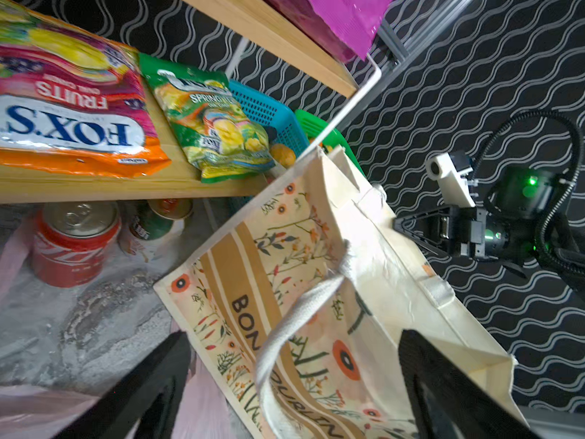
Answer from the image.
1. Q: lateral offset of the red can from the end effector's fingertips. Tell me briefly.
Should be 202 millimeters left.
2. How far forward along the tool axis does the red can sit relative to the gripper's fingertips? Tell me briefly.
About 126 millimeters along the axis.
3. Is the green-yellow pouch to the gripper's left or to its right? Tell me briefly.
Left!
